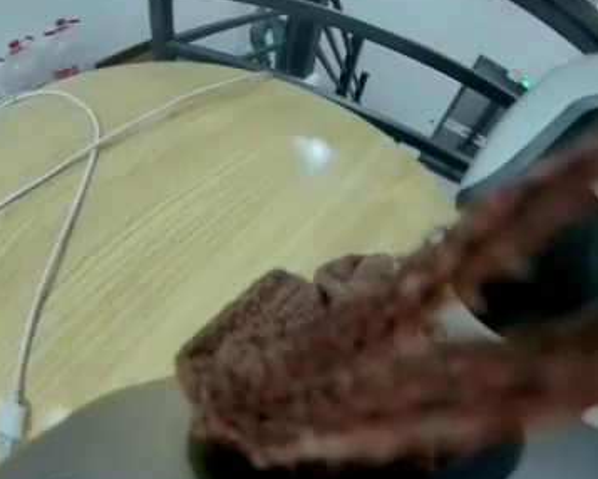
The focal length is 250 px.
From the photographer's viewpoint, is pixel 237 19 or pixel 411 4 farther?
pixel 411 4

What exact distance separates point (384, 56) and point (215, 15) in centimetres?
182.8

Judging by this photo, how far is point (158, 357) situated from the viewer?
0.10 metres

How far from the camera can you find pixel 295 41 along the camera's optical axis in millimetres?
1046

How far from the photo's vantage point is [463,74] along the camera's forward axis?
33.3cm

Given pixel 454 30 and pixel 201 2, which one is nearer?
pixel 201 2

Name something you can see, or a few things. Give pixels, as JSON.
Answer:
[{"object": "white cable", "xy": [47, 277]}, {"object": "cloth", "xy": [342, 352]}]

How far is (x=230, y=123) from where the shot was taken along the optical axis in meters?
0.20

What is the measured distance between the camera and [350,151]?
0.666ft

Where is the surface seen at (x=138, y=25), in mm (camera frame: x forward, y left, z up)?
(1174, 1068, 1293)

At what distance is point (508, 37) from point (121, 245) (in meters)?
3.38

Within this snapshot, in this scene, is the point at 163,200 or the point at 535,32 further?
the point at 535,32

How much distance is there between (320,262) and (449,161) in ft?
1.63

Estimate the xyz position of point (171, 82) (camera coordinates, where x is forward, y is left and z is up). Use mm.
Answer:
(216, 130, 150)

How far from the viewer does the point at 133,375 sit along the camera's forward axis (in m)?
0.10

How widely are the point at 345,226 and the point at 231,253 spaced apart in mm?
72

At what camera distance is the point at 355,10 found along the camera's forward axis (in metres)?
1.99

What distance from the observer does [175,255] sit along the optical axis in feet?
0.43
